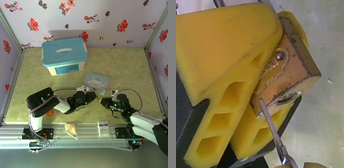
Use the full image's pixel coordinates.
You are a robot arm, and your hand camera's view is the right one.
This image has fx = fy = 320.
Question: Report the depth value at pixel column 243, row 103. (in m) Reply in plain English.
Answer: In camera coordinates, pixel column 243, row 103 has a depth of 0.117 m.

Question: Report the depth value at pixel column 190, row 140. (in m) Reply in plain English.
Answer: In camera coordinates, pixel column 190, row 140 has a depth of 0.109 m.

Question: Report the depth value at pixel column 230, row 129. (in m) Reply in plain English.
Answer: In camera coordinates, pixel column 230, row 129 has a depth of 0.121 m.

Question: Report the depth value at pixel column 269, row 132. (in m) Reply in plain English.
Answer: In camera coordinates, pixel column 269, row 132 has a depth of 0.143 m.

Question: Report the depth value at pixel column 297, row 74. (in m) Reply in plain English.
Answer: In camera coordinates, pixel column 297, row 74 has a depth of 0.106 m.

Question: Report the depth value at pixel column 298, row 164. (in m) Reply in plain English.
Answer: In camera coordinates, pixel column 298, row 164 has a depth of 0.212 m.

